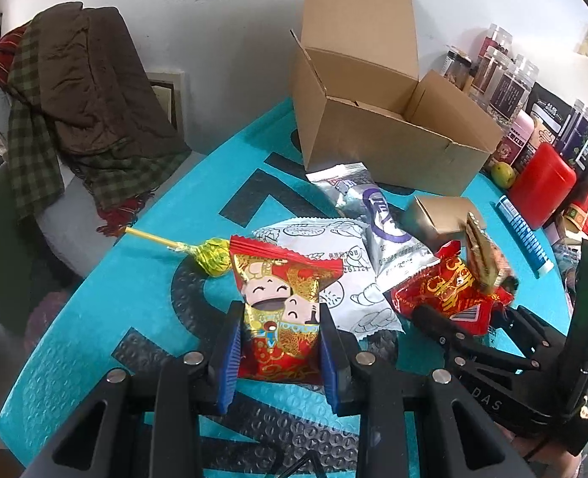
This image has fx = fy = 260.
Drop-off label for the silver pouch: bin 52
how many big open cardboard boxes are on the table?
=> There is one big open cardboard box.
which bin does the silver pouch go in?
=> Bin 52
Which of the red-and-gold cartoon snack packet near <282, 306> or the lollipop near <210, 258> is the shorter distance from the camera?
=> The red-and-gold cartoon snack packet
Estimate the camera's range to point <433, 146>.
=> 233 mm
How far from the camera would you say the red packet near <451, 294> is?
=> 172 mm
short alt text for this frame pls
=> Gripper holding a packet above a cluttered teal table
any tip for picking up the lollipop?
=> Grip it by the stick and lift gently so the wrapped head doesn't snag.
